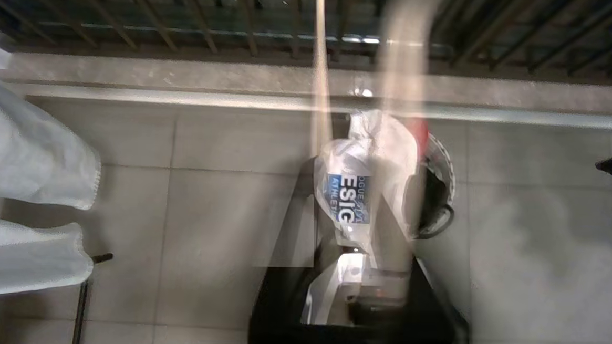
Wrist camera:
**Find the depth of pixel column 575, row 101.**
About 1.155 metres.

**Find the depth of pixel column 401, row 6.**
About 0.884 metres.

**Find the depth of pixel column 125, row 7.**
About 0.934 metres.

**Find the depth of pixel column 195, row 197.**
About 1.356 metres.

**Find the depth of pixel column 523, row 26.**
About 0.939 metres.

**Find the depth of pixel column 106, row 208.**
About 1.343 metres.

